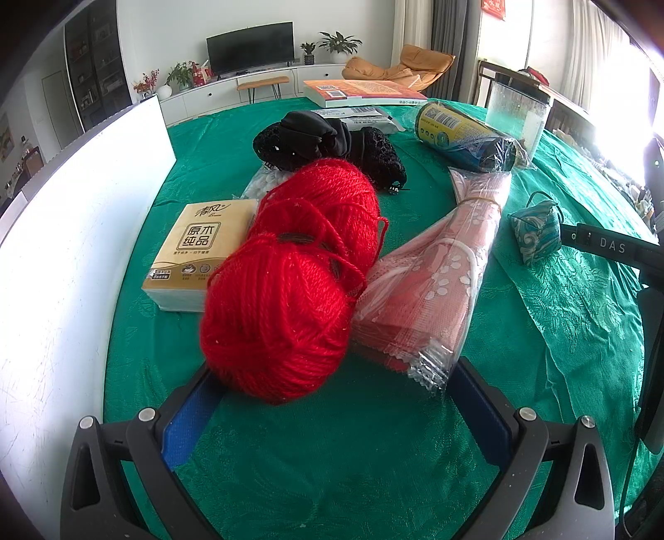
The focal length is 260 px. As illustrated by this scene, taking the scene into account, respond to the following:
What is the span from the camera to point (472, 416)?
7.8cm

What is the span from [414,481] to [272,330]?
3.37 inches

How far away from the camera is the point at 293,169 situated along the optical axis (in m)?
0.15

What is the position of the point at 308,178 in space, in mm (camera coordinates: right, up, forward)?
(-12, 46, 104)

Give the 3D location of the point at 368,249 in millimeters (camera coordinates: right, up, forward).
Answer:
(14, 15, 107)

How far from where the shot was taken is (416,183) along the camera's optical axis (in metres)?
0.20

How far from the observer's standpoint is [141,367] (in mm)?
106

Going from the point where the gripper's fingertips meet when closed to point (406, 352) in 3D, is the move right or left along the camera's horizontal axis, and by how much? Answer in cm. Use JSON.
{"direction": "right", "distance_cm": 2.6}

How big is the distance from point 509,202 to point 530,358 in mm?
159

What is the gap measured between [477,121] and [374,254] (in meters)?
0.21

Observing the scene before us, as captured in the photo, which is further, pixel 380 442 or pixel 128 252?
pixel 128 252

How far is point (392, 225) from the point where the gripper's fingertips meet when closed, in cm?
9.3

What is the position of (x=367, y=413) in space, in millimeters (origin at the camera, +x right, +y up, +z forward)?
(14, -54, 99)

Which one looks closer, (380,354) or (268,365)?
(268,365)

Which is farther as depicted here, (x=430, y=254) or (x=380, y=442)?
(x=430, y=254)

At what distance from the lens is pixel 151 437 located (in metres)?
0.05

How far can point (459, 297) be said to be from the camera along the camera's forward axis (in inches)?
3.80

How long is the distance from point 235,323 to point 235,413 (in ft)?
0.18

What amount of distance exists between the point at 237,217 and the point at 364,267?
0.08 m

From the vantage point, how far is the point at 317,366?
81mm

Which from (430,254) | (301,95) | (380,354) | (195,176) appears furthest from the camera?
(301,95)

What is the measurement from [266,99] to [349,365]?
9.045ft

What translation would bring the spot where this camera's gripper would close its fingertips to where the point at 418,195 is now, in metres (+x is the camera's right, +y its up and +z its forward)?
(0.067, 0.107, 0.059)

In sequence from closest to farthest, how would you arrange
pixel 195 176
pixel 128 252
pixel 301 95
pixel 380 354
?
pixel 380 354, pixel 128 252, pixel 195 176, pixel 301 95

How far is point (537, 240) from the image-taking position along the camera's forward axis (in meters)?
0.13

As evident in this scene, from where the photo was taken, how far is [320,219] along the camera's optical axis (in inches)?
3.49

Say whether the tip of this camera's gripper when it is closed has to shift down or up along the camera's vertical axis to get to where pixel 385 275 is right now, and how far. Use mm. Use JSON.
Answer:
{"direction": "up", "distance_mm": 40}
